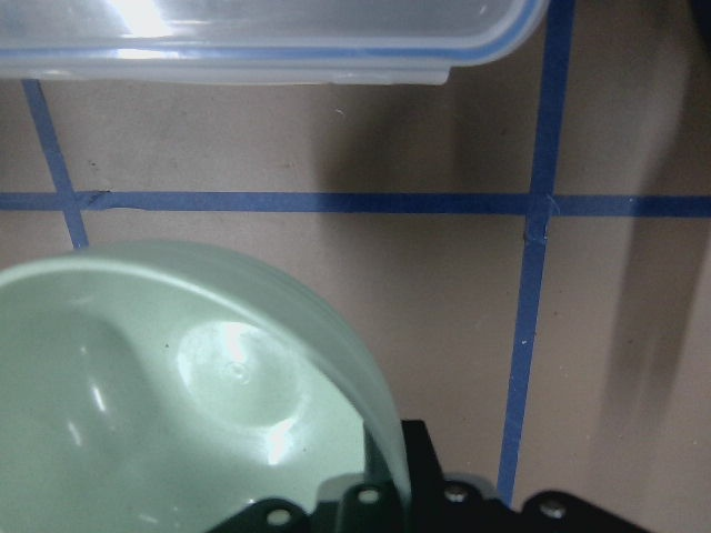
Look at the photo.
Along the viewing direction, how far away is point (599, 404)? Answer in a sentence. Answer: In camera coordinates, point (599, 404) has a depth of 10.8in.
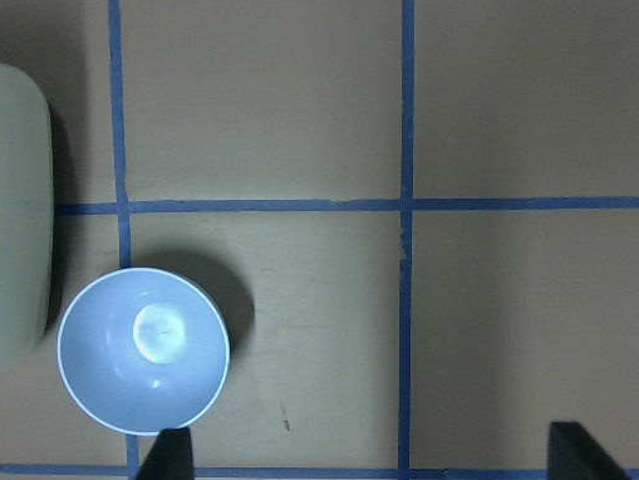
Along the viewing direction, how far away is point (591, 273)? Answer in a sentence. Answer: In camera coordinates, point (591, 273) has a depth of 19.4in.
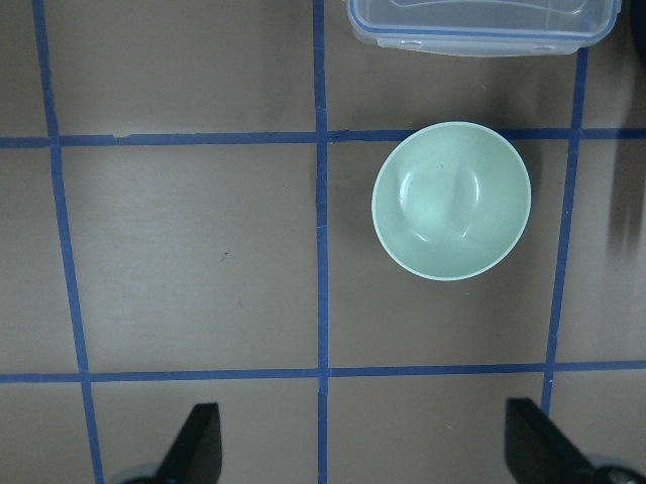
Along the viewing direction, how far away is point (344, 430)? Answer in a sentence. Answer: In camera coordinates, point (344, 430) has a depth of 19.6in.
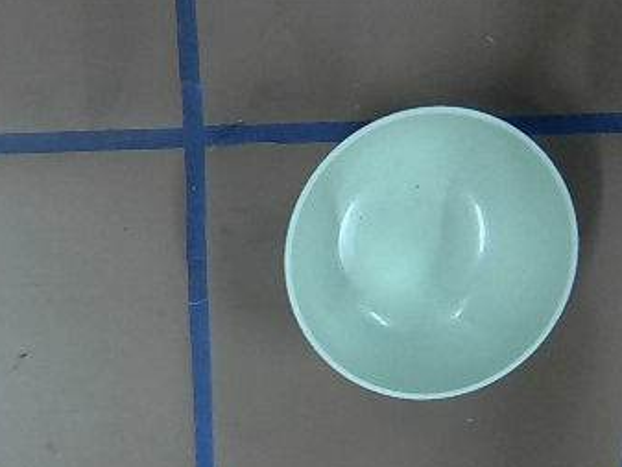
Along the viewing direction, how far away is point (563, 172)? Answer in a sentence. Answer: In camera coordinates, point (563, 172) has a depth of 17.8in.
